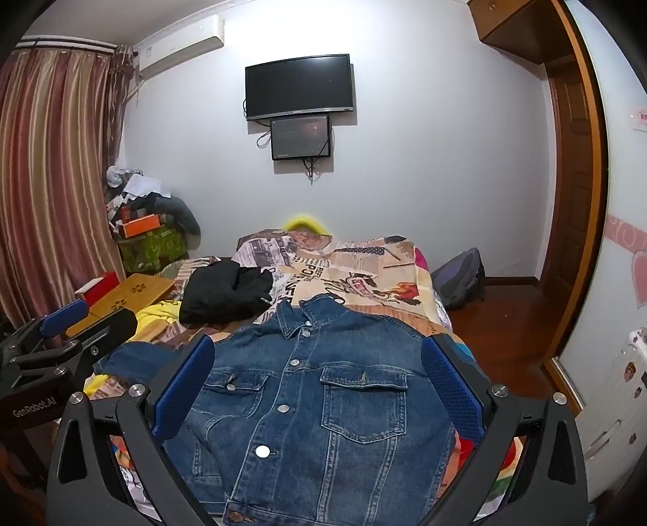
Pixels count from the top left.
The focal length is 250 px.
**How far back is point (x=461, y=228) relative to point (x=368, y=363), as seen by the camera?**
1.23 m.

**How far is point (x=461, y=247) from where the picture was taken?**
1.67 m.

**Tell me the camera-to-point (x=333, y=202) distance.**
1.68 m.

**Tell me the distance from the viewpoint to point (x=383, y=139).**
1.46 m.

